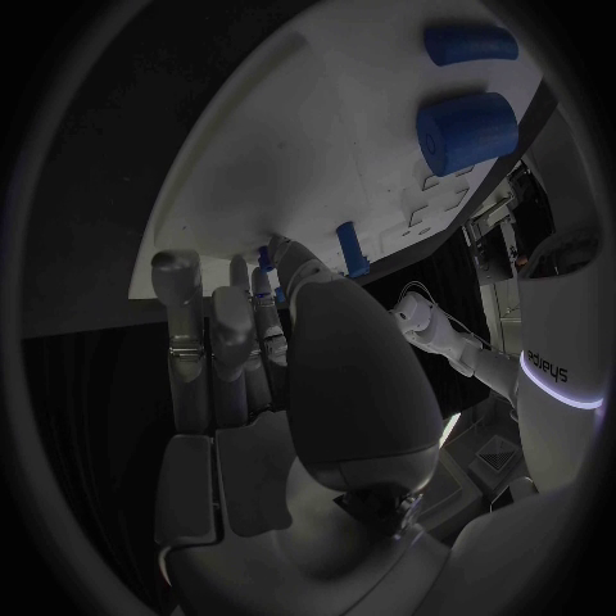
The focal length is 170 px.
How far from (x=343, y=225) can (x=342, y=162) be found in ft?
0.235

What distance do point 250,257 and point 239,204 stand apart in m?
0.067

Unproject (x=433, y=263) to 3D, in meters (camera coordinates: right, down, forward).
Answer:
(1.167, -0.306, 1.272)

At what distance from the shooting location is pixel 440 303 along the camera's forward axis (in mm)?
1203

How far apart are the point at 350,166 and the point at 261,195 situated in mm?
56

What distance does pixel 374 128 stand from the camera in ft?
0.254

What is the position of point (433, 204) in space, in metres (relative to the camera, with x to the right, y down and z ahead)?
(0.145, -0.091, 0.147)

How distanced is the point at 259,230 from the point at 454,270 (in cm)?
180.1

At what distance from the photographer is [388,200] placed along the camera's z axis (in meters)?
0.155

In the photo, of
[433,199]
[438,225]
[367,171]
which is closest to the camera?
[367,171]

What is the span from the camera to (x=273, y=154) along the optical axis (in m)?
0.069

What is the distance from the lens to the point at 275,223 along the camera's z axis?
0.399 ft

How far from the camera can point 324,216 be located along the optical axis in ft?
0.439

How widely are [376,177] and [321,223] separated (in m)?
0.057

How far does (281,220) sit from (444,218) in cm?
30.4

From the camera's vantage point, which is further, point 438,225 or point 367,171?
point 438,225

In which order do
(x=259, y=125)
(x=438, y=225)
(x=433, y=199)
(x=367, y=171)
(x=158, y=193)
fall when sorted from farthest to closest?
(x=438, y=225) > (x=433, y=199) > (x=367, y=171) > (x=158, y=193) > (x=259, y=125)

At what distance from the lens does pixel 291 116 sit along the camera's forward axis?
0.179ft

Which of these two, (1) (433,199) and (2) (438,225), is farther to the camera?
(2) (438,225)

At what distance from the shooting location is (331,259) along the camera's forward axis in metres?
0.276

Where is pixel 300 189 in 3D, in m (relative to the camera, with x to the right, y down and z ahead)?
(-0.001, -0.058, 0.097)

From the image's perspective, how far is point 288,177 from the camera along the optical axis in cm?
8.6

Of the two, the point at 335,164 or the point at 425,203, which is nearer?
the point at 335,164
